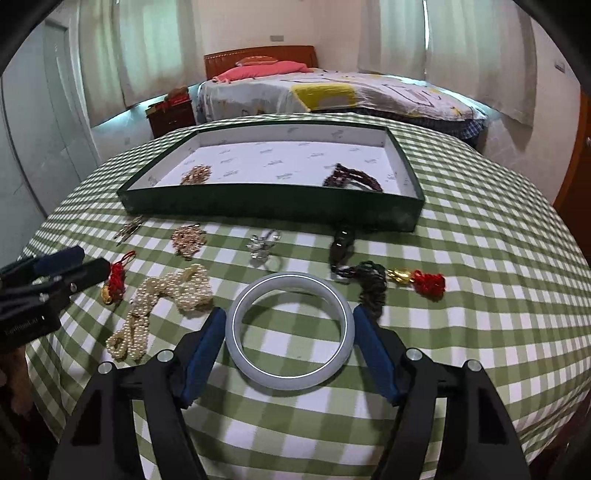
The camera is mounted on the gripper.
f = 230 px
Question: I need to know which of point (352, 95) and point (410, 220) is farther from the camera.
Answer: Probably point (352, 95).

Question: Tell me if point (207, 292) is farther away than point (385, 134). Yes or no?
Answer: No

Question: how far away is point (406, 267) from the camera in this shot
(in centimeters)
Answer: 14.8cm from the camera.

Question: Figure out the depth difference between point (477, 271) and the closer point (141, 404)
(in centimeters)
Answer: That's about 4.6cm.

